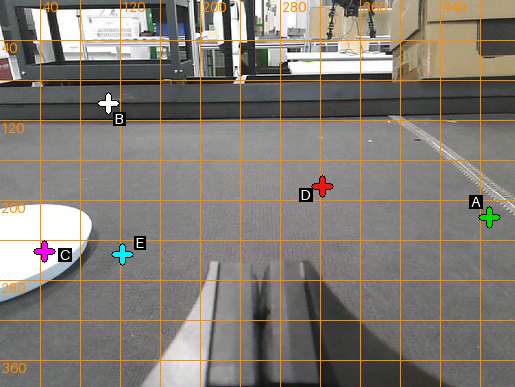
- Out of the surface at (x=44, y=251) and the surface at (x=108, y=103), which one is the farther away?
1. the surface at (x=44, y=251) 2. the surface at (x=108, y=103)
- 2
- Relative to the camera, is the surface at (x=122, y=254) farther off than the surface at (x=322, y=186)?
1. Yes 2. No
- 2
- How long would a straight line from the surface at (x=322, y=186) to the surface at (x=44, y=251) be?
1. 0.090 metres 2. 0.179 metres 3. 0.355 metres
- 3
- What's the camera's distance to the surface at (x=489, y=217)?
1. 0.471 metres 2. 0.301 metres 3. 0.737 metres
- 1
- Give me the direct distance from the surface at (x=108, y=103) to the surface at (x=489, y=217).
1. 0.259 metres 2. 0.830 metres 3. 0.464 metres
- 2
